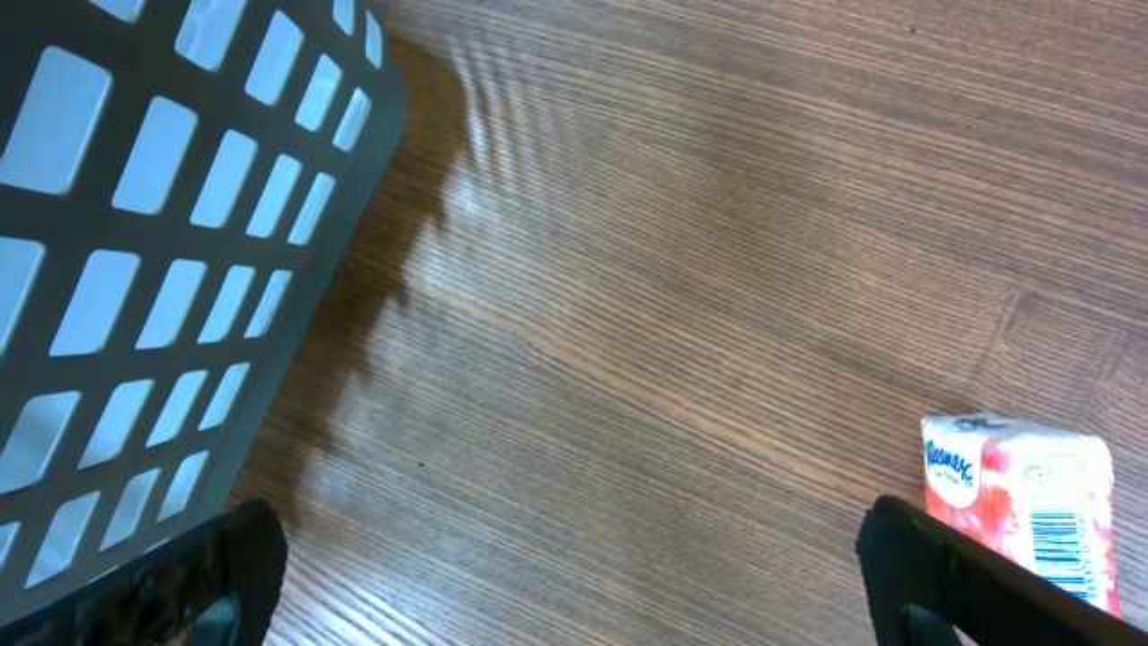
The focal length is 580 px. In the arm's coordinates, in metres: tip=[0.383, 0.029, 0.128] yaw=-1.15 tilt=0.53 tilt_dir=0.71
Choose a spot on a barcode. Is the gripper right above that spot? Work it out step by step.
Barcode: at (1062, 558)
Spot straight below the gripper: (631, 427)
Offset right in the image ≈ 0.122 m
Offset up in the image ≈ -0.027 m
Image right, in the arm's axes = (cos(yaw), sin(yaw)) = (cos(-1.15), sin(-1.15)) = (0.408, -0.913)
Image up, in the arm's axes = (-sin(yaw), cos(yaw)) = (0.913, 0.408)
Move = offset right × image right + offset up × image up = 0.122 × (0.408, -0.913) + (-0.027) × (0.913, 0.408) = (0.025, -0.122) m
Goal = tip + move = (0.383, 0.029) + (0.025, -0.122) = (0.408, -0.093) m
Length of the move = √(0.025² + (-0.122)²) = 0.125 m
Lined up (within 0.02 m)? 0.125 ≥ 0.02, so no
